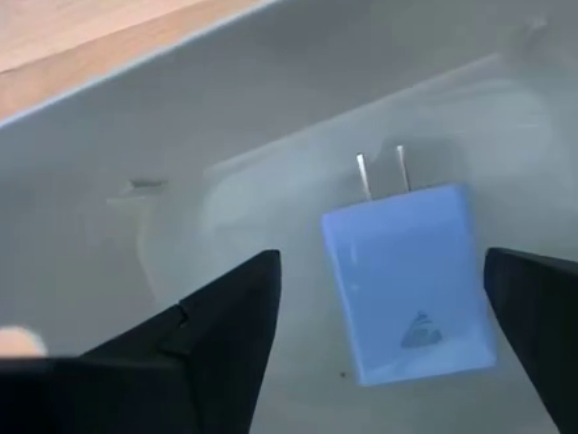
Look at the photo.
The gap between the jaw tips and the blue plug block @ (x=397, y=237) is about 0.018 m.
